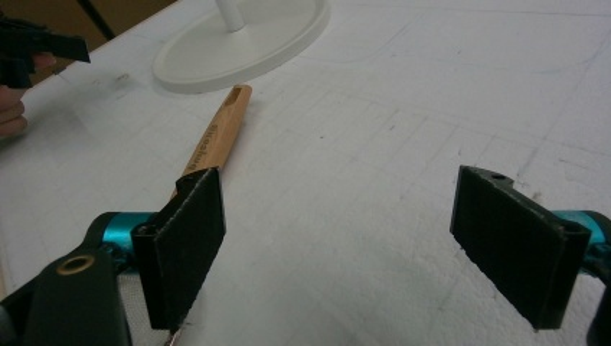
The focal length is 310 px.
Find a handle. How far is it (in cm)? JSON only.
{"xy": [216, 133], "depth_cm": 20.9}
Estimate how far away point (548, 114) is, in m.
0.159
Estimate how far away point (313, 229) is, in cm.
15.4
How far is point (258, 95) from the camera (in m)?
0.261
